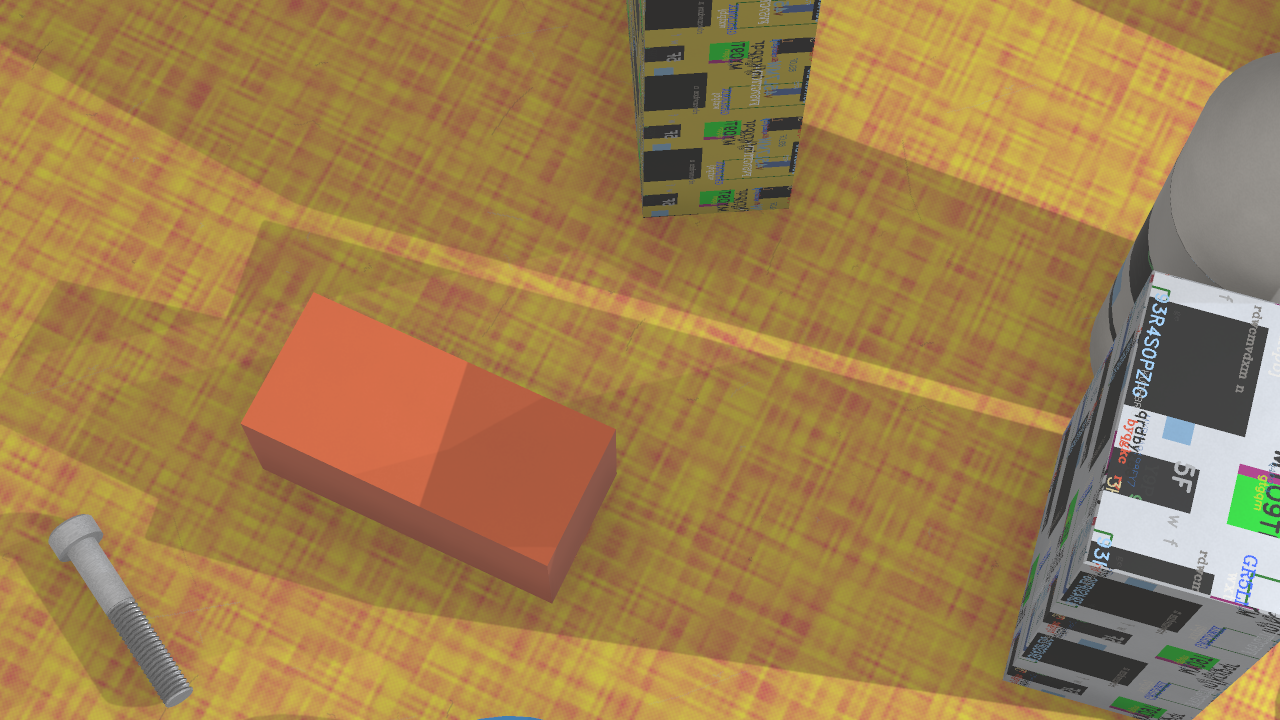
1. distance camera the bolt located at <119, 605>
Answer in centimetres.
89.5
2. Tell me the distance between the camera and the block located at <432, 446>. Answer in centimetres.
87.3
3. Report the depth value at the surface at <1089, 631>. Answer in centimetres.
80.7
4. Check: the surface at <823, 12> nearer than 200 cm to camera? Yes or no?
yes
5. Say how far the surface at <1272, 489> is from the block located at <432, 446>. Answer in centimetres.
29.6
